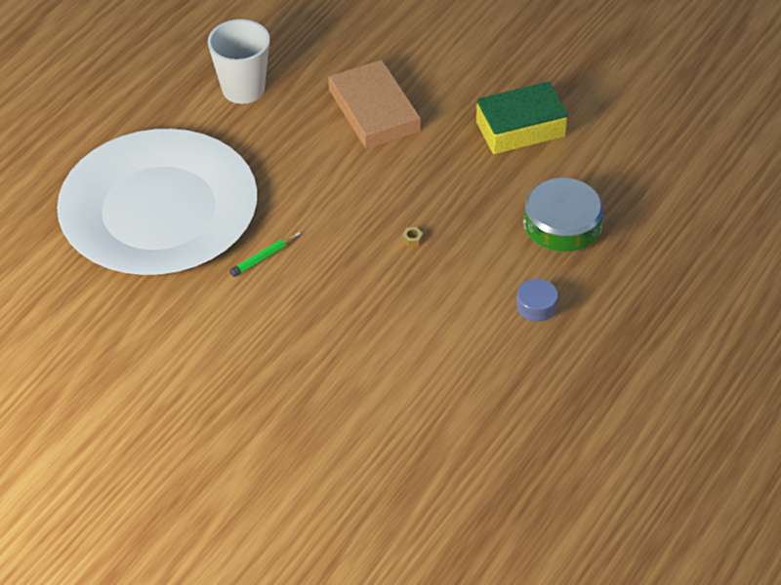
- the pencil seen at 261,255 → point 679,204 length: 1.5 ft
- direct distance the plate seen at 157,201–the can seen at 563,214: 1.5 ft
- the pencil seen at 261,255 depth estimate: 6.3 ft
- the plate seen at 157,201 depth from viewpoint: 6.5 ft
